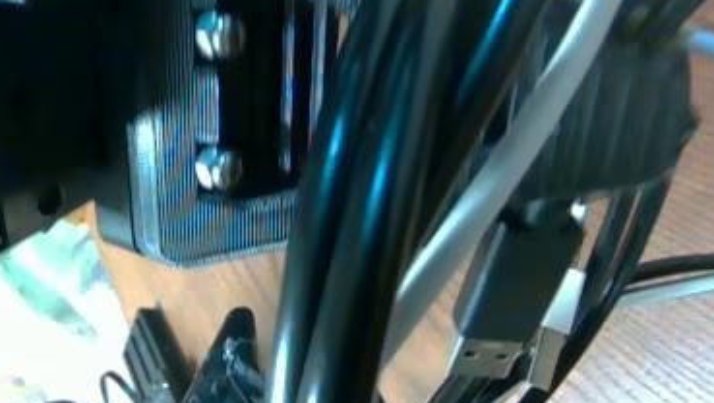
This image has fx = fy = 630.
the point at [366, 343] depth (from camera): 59mm
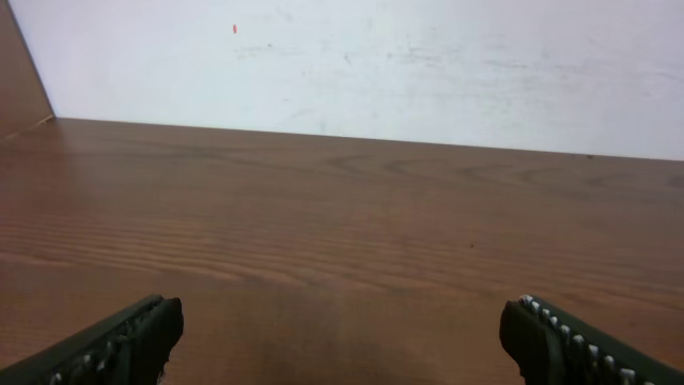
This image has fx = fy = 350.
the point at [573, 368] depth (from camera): 73mm
